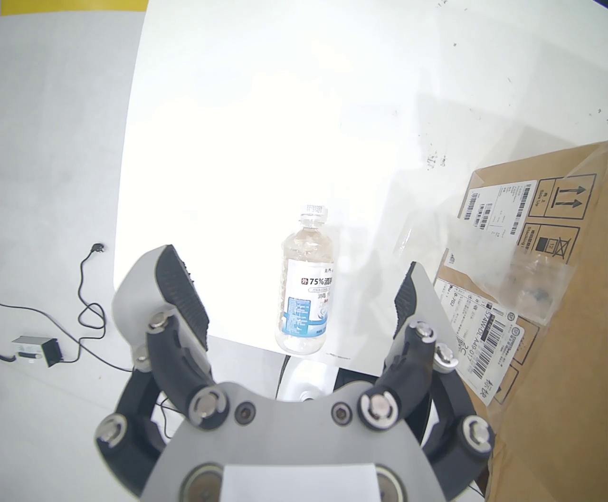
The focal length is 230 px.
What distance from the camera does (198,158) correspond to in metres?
0.303

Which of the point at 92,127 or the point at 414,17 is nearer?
the point at 414,17

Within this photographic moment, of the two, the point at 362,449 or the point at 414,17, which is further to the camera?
the point at 414,17

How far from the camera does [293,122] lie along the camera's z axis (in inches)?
11.24

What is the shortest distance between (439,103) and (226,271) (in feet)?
1.159

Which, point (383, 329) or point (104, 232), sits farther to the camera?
point (104, 232)

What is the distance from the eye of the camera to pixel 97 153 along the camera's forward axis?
3.055 ft

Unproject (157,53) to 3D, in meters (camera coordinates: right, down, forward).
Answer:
(-0.186, -0.269, 0.284)

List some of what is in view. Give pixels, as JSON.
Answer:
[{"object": "clear bottle", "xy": [307, 294]}, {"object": "clear plastic pouch", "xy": [537, 281]}]

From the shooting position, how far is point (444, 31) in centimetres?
25.2

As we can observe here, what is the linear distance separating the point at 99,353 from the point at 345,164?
1457 millimetres

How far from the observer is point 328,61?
0.882 feet

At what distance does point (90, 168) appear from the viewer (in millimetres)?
943

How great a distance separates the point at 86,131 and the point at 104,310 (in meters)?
0.809

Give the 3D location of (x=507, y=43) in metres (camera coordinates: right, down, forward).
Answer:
(0.267, -0.266, 0.246)

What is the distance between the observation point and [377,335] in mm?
329

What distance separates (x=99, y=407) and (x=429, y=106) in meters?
1.826

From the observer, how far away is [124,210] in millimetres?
325
